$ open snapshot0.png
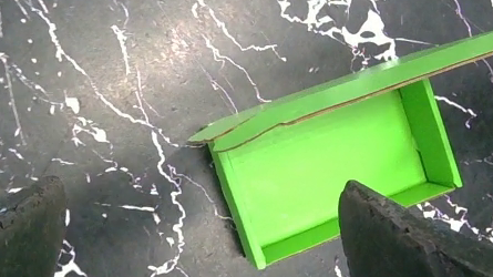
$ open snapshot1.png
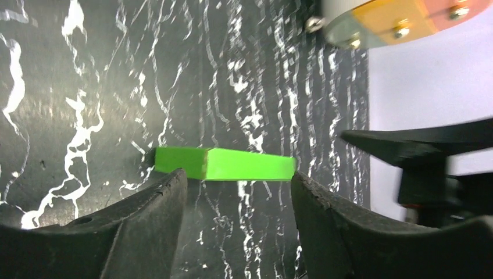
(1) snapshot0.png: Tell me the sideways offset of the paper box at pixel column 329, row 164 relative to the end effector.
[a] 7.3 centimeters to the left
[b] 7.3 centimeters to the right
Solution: [b]
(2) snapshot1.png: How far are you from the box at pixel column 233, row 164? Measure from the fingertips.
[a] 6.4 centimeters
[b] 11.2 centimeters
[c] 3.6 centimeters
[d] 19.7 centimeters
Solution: [a]
